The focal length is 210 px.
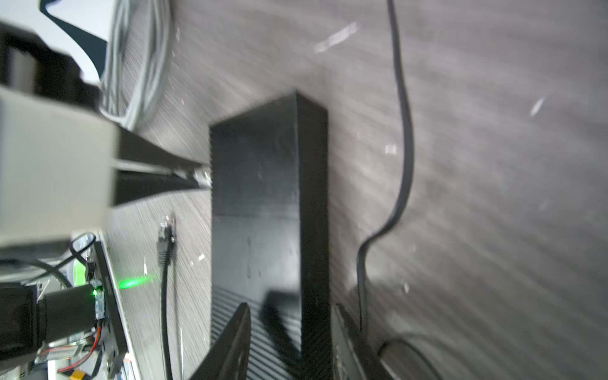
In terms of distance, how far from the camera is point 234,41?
160mm

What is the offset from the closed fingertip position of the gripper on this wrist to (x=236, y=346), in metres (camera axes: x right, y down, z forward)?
(-0.017, -0.002, -0.024)

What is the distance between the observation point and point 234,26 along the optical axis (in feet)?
0.525

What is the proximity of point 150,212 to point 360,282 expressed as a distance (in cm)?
24.8

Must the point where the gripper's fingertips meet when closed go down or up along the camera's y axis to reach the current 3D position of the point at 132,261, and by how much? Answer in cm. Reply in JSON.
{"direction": "down", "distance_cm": 3.6}

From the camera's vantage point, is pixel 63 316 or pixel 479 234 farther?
pixel 63 316

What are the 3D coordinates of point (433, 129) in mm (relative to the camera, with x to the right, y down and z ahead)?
(55, -23, 83)

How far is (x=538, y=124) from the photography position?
0.066 m

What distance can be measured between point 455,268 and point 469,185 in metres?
0.029

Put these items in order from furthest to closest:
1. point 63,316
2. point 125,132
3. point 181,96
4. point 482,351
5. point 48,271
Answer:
point 48,271, point 63,316, point 181,96, point 125,132, point 482,351

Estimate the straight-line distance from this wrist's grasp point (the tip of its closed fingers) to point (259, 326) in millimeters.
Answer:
18

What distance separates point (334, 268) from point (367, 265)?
17mm

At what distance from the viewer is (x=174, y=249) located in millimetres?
212

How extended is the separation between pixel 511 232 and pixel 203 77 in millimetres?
215

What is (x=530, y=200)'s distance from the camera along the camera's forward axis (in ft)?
0.219

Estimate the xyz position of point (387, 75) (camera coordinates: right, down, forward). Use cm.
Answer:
(4.2, -4.8, 9.3)

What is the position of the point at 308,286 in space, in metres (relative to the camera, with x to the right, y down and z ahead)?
(0.008, 0.038, 0.092)

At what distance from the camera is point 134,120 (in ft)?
0.873

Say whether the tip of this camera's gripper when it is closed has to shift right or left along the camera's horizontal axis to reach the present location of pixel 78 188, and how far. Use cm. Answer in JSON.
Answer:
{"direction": "left", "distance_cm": 5.2}

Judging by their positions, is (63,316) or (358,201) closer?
(358,201)

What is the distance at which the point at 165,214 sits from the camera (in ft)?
0.738

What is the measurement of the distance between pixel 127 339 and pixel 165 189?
10.93 inches

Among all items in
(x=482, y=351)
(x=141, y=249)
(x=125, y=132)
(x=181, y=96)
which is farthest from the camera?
(x=141, y=249)

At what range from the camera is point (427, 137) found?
8.4 centimetres

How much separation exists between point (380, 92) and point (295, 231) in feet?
0.227

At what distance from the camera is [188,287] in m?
0.194

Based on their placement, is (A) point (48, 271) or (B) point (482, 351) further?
(A) point (48, 271)
